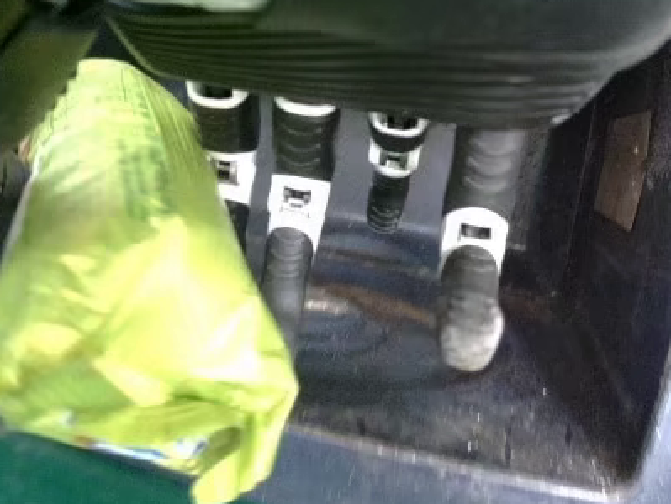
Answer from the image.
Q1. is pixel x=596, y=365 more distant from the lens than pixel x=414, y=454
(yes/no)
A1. yes

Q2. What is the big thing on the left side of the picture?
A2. It is a shiny yellow-green plastic packet.

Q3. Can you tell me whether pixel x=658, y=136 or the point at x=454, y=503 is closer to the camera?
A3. Of pixel x=658, y=136 and the point at x=454, y=503, the camera is closer to the point at x=454, y=503.

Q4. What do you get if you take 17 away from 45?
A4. Taking 17 away from 45 leaves 28.

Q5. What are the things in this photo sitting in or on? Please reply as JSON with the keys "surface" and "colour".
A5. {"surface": "a bin or tray with raised sides", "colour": "dark"}

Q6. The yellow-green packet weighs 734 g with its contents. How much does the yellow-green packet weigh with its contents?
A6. 734 g

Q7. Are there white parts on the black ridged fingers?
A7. Yes, there are.

